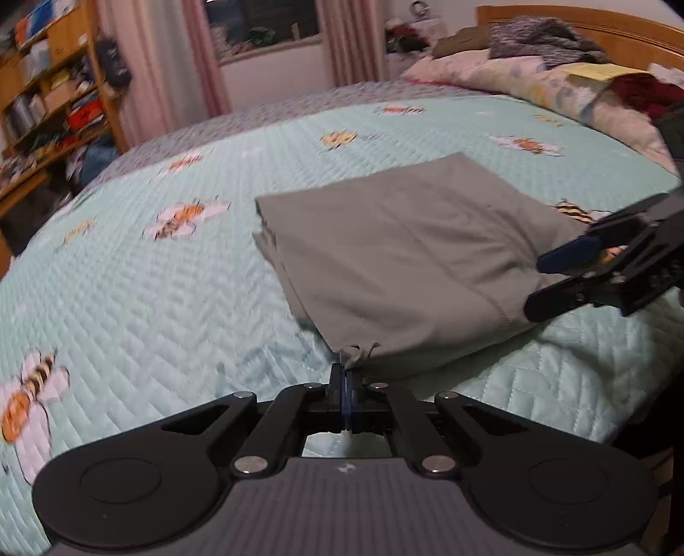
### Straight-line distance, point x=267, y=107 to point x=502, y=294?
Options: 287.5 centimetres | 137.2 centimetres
137.2 centimetres

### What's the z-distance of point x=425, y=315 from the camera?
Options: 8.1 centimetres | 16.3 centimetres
16.3 centimetres

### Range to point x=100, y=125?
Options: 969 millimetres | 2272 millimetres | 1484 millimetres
1484 millimetres

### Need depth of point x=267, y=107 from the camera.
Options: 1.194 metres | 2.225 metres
1.194 metres

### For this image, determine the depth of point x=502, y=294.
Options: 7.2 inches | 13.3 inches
7.2 inches

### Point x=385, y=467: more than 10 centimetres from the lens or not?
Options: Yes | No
No

